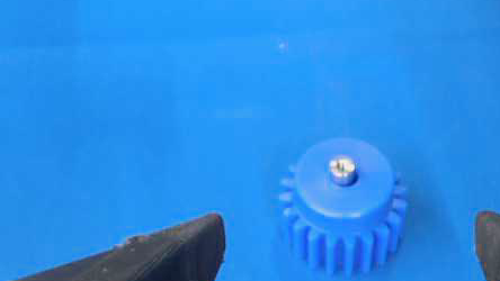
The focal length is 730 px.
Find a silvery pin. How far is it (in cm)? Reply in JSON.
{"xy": [340, 169], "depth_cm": 35.4}
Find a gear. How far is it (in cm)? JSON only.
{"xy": [344, 210], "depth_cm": 34.2}
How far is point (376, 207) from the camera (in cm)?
34.5
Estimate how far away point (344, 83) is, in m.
0.45
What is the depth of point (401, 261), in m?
0.38
